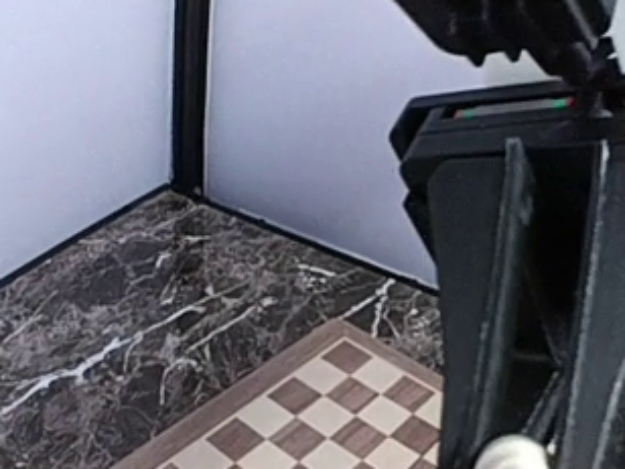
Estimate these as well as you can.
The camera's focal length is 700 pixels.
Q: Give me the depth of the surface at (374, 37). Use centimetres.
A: 68.3 cm
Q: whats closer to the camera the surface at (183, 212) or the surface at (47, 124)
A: the surface at (47, 124)
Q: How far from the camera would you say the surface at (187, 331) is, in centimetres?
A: 59.5 cm
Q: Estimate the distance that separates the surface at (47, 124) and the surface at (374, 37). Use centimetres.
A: 33.8 cm
